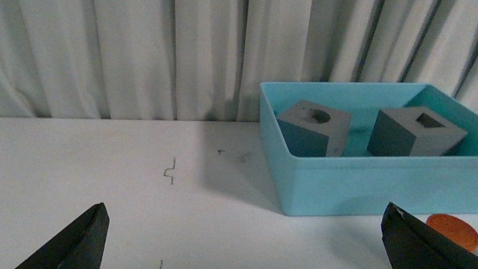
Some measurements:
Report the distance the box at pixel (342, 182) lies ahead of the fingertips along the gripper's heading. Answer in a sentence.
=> Measured along the approach axis, the fingertips are short of the box at pixel (342, 182) by 0.259 m.
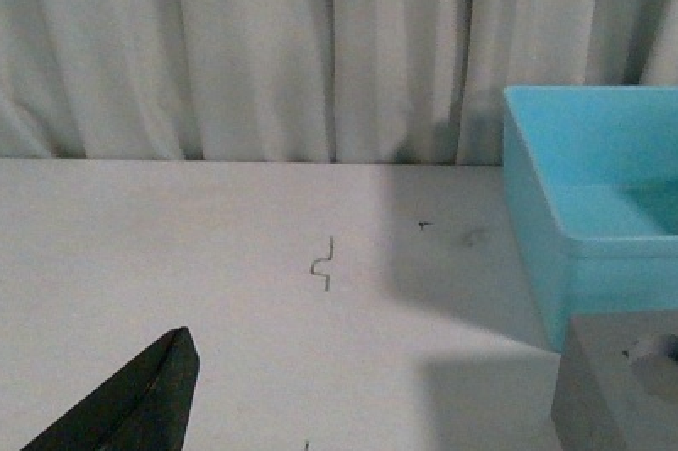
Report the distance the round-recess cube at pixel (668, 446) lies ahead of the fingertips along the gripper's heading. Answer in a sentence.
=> Measured along the approach axis, the fingertips are short of the round-recess cube at pixel (668, 446) by 0.125 m.
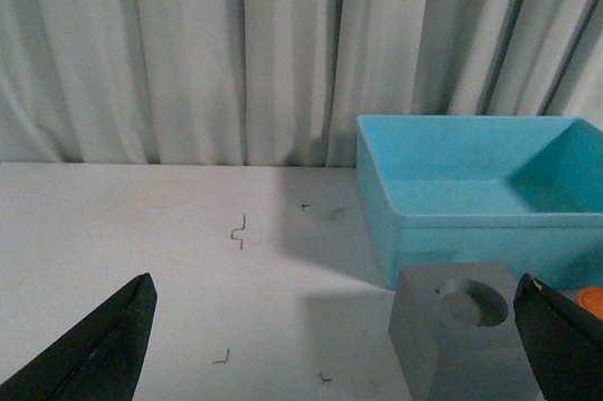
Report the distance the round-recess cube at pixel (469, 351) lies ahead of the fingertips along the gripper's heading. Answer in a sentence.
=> Measured along the approach axis, the fingertips are short of the round-recess cube at pixel (469, 351) by 0.125 m.
